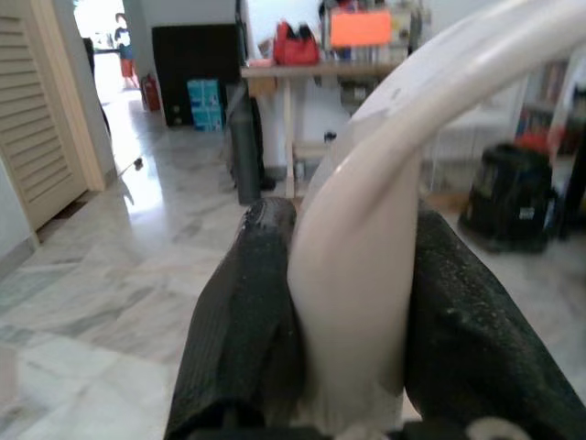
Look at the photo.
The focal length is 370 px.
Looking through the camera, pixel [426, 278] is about 61 millimeters away.
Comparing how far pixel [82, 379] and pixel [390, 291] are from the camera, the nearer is pixel [390, 291].
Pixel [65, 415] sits 887 millimeters from the camera.
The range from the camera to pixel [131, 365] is 1006 millimeters.
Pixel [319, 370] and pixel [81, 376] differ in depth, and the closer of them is pixel [319, 370].
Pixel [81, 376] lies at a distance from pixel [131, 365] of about 126 millimeters.
